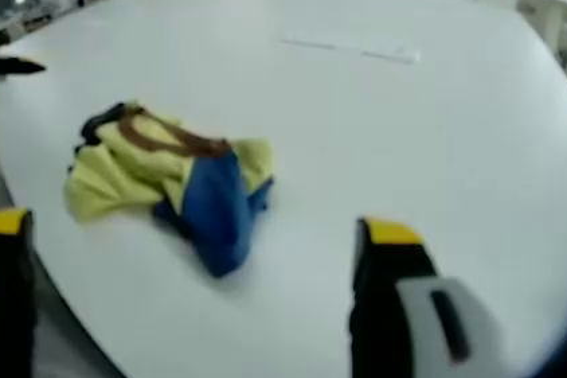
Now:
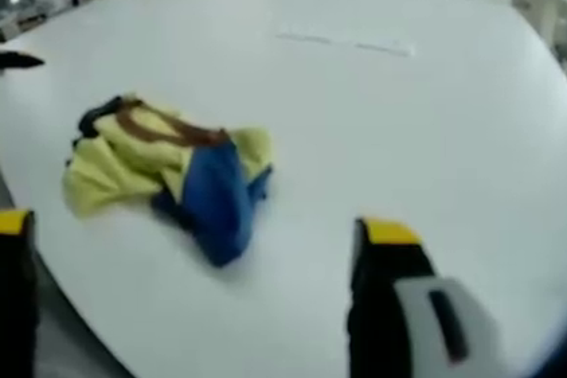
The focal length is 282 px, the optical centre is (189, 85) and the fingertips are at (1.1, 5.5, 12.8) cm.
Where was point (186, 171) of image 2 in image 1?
[186, 182]
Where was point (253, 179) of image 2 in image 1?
[253, 191]
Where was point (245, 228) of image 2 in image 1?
[243, 240]
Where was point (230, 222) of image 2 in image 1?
[229, 235]
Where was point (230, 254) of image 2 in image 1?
[229, 266]
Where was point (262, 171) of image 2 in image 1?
[263, 182]
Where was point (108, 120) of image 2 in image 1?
[110, 128]
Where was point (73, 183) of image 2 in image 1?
[75, 191]
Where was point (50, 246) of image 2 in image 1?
[50, 251]
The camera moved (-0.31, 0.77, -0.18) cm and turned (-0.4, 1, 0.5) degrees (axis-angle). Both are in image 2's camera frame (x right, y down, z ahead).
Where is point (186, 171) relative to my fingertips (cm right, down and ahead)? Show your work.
Match in image 1: (186, 182)
Lens distortion: small
Without the rotation = (186, 182) rotated by (0.4, -1, -0.5) degrees = (182, 180)
Shift in y = 180 − 171 = 9 px, too small to triangulate
Depth by eye ≈ 24.6 cm
Right of the camera ≈ -0.3 cm
Down from the camera ≈ 7.7 cm
From the fingertips = (right, down, depth) − fingertips = (-0.3, 7.7, 24.6) − (1.1, 5.5, 12.8) = (-1.4, 2.2, 11.8) cm
If I closed now, would that point be between the fingertips? no
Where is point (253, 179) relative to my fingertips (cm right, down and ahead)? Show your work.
Match in image 1: (253, 191)
Lens distortion: small
Without the rotation = (253, 191) rotated by (0.4, -1, -0.5) degrees = (249, 188)
Shift in y = 188 − 179 = 9 px, too small to triangulate
Depth by eye ≈ 24.9 cm
Right of the camera ≈ 6.0 cm
Down from the camera ≈ 8.8 cm
From the fingertips = (right, down, depth) − fingertips = (6.0, 8.8, 24.9) − (1.1, 5.5, 12.8) = (4.9, 3.3, 12.1) cm
If I closed now, would that point be between the fingertips? no
